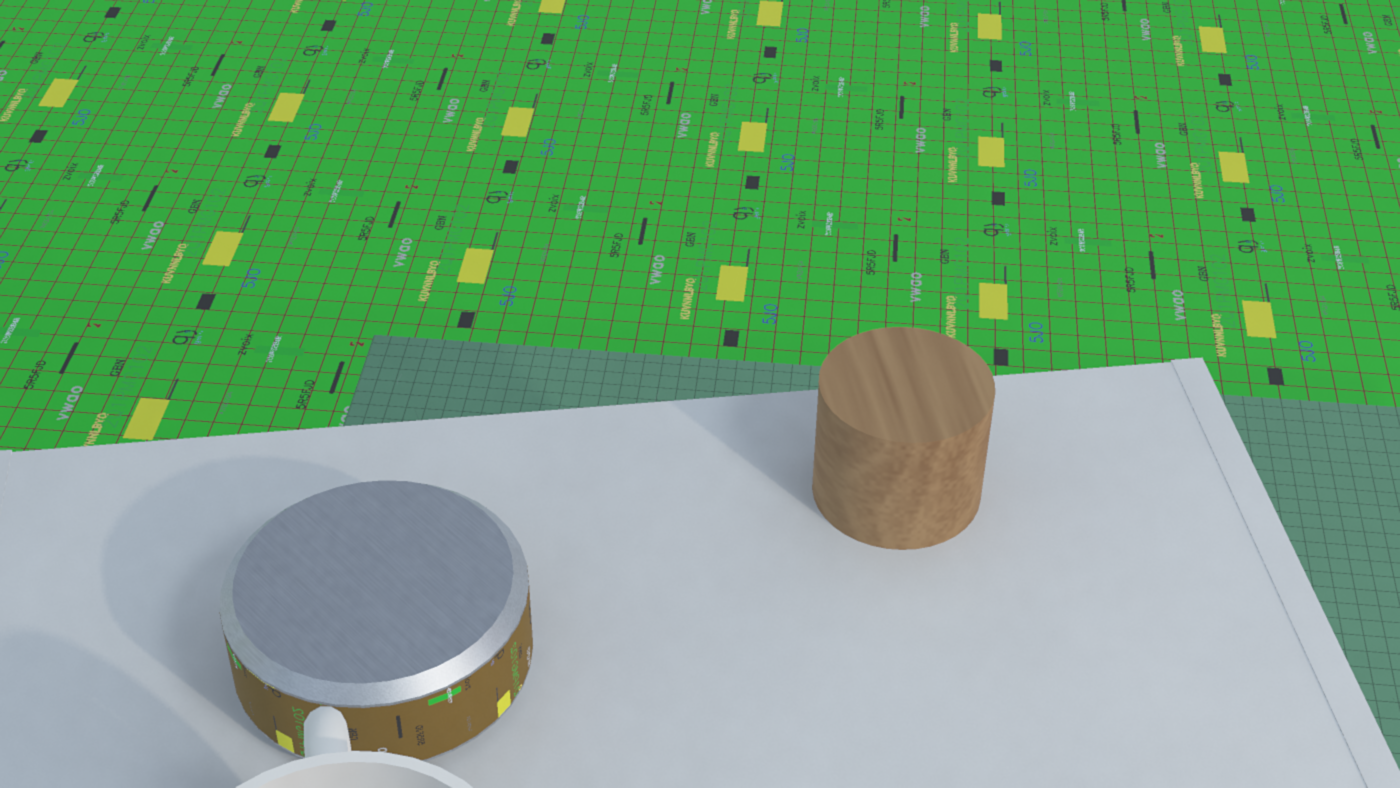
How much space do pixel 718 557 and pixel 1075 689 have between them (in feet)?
0.372

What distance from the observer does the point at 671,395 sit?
1.208 m

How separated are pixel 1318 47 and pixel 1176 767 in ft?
7.403

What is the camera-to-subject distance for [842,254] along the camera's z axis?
231.3 centimetres

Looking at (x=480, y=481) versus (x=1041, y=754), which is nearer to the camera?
(x=1041, y=754)

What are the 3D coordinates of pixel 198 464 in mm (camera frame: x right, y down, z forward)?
(-159, 22, 652)

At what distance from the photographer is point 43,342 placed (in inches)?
86.06

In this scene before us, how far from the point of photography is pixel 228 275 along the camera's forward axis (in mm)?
2275

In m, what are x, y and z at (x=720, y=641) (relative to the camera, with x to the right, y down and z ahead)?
(0.006, 0.072, 0.598)

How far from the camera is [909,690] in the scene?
58.5 cm

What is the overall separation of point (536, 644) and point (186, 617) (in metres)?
0.104

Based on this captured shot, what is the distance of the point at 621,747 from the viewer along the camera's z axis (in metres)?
0.569

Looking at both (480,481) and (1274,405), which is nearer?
(480,481)

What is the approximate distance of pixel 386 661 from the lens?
545mm

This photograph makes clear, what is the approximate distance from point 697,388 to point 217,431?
999 mm

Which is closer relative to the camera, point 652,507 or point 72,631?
point 72,631

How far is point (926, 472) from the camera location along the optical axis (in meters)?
0.606
